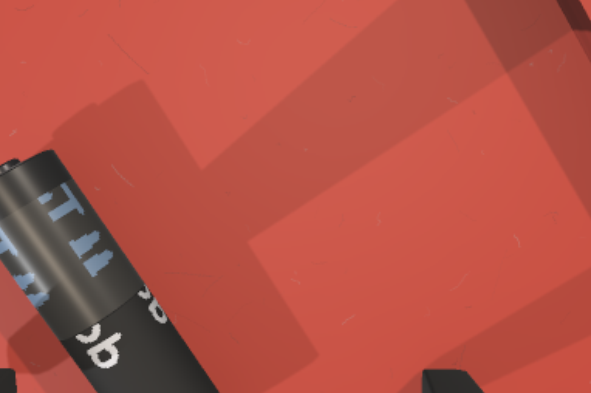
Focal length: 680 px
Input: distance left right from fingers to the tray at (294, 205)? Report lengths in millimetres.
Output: Right: 12 millimetres.
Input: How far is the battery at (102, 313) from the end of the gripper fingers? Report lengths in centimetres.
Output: 2.4 centimetres.
